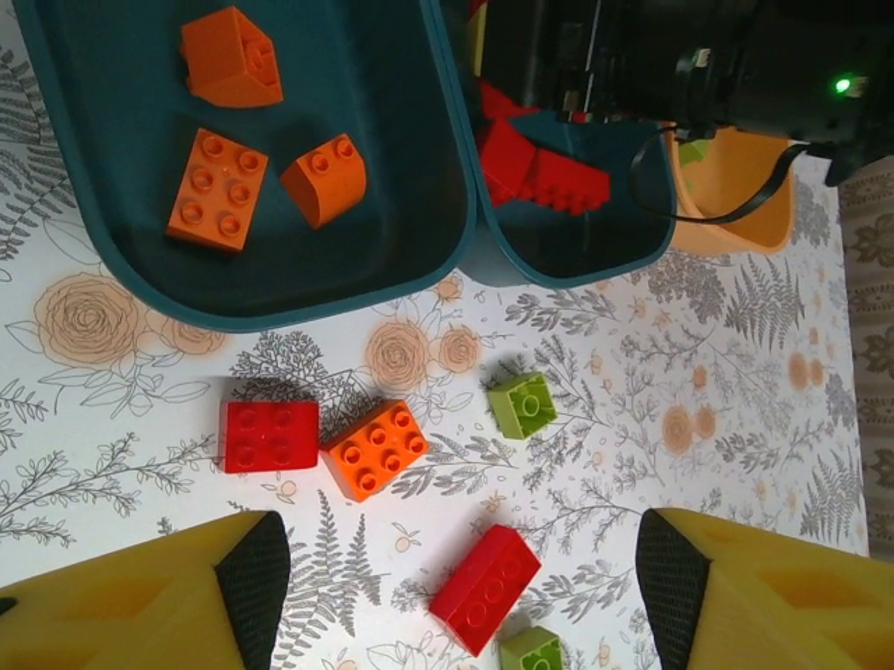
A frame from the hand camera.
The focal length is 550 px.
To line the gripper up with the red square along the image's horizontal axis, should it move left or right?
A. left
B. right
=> A
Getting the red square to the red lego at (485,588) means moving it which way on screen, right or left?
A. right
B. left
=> A
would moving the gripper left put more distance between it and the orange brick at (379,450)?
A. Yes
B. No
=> B
